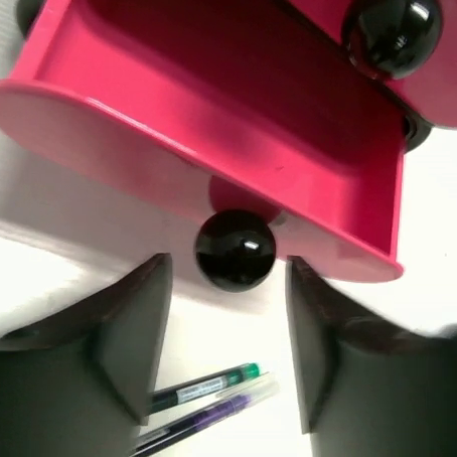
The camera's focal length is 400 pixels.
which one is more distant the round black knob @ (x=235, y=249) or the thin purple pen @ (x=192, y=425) The thin purple pen.
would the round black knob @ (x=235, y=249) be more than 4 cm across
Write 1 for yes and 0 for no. 0
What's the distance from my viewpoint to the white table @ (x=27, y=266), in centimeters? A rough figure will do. 19 cm.
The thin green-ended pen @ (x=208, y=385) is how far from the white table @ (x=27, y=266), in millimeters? 118 mm.
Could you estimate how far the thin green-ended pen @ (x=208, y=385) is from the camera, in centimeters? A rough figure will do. 23 cm.
